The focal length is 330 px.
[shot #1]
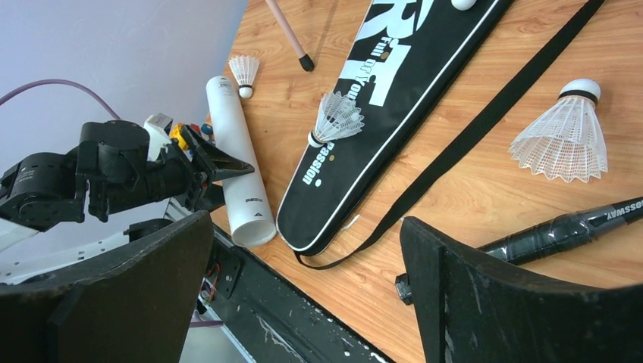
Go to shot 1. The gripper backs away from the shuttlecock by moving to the left.
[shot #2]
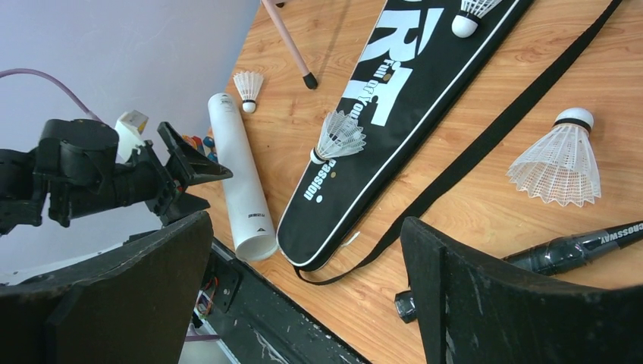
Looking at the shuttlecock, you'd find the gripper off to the left in this shot.
